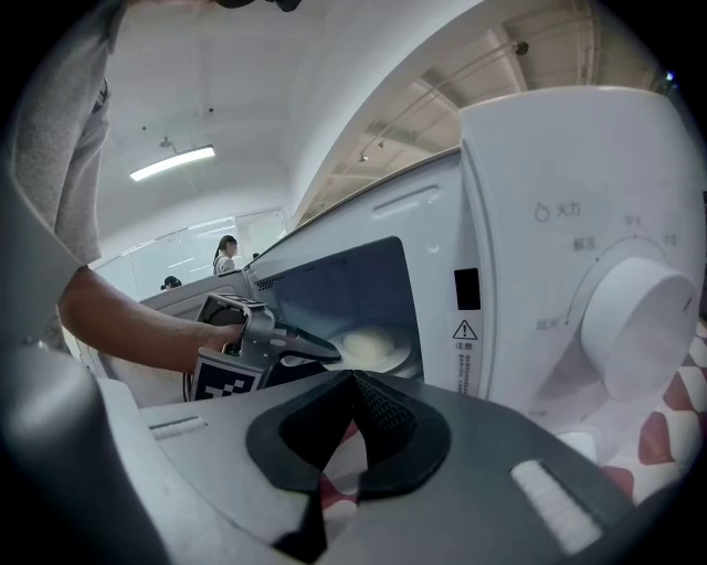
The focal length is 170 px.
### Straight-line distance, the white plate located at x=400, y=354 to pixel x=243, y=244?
I'd say 3.41 meters.

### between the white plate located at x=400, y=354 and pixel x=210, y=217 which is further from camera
Farther: pixel x=210, y=217

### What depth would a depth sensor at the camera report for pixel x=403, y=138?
Around 3.01 meters.

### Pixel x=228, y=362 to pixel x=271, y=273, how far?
The distance is about 0.13 meters.

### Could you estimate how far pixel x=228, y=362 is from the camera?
I'd estimate 0.11 meters.

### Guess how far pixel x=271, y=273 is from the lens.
Maybe 0.21 meters.

